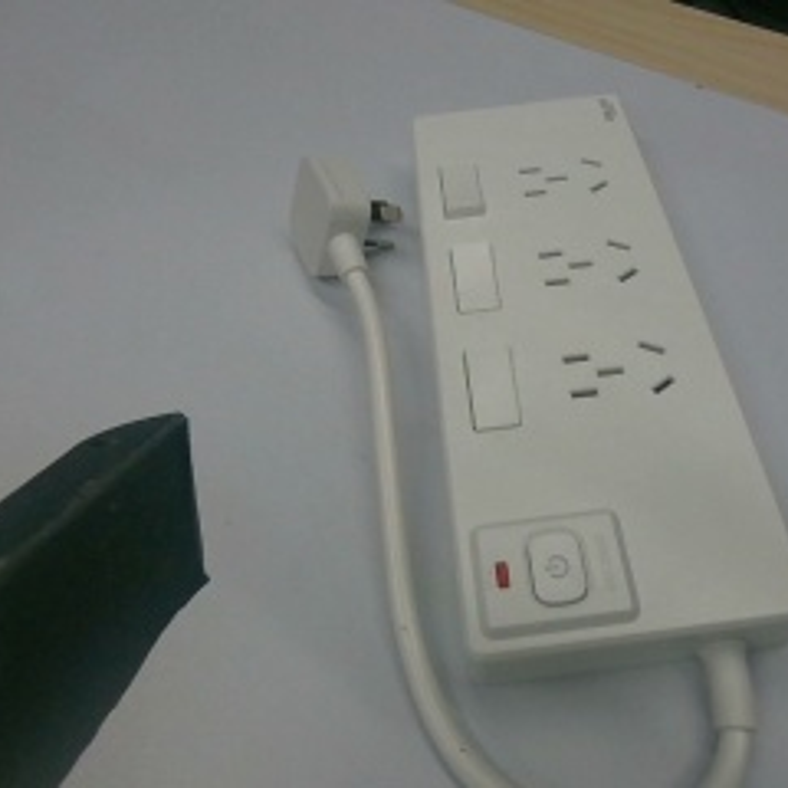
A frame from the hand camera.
- Compared with the plug near (333, 205), which side edge of the frame is the power strip near (625, 563) closer to, left or right?
- right
- With image x growing to the right, if the target is the plug near (333, 205) and the gripper is at the power strip near (625, 563), is the error (target x minus gripper x) positive or negative?
- negative
